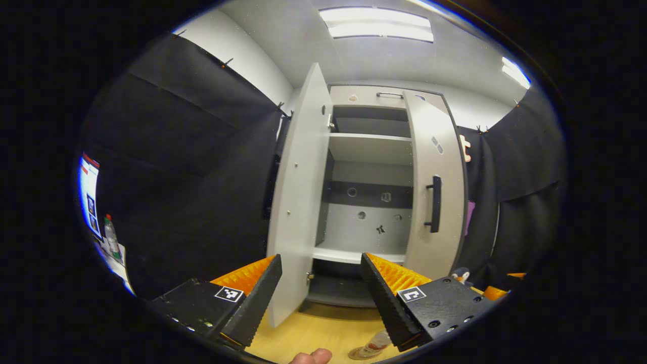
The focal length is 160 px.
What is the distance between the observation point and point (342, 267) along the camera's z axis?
2.154 feet

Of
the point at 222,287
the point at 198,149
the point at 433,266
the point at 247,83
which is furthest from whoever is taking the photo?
the point at 247,83

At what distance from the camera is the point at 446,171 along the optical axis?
36.6cm

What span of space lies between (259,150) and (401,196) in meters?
1.008

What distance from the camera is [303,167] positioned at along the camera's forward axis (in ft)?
0.997

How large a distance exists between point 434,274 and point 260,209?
1139 millimetres

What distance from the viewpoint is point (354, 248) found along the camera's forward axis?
1.994ft

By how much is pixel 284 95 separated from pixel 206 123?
5.401ft

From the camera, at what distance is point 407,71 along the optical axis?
1465 mm

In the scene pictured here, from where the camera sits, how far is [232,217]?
87.6cm

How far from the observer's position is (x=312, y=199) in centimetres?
38.8

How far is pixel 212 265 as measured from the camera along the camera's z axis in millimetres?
681

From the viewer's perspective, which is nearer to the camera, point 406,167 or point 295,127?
point 295,127

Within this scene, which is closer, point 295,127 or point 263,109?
point 295,127

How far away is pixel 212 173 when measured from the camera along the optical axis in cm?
74.4

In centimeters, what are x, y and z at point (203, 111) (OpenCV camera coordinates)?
(-66.4, -44.8, 60.3)

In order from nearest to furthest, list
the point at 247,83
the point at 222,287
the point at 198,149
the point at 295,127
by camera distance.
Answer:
the point at 222,287 → the point at 295,127 → the point at 198,149 → the point at 247,83

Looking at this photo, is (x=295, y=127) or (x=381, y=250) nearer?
(x=295, y=127)

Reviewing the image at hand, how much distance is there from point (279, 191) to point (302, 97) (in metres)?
0.212

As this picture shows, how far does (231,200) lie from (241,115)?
639 mm

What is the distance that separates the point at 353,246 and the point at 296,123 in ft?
2.015

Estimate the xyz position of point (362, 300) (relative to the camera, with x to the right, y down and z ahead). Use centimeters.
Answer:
(12.7, 46.4, 43.0)

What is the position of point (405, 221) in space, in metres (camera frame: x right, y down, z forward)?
(0.355, 0.187, 0.664)
